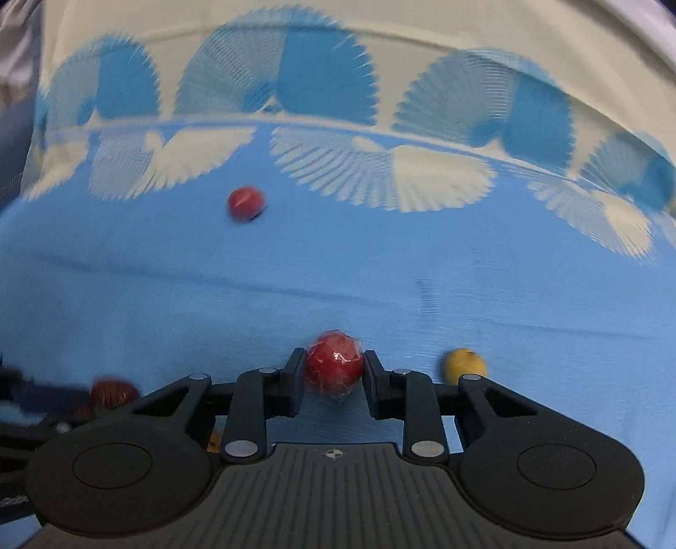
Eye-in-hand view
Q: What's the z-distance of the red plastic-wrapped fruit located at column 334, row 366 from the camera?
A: 12.8 centimetres
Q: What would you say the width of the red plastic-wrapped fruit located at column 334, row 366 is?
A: 2.4 centimetres
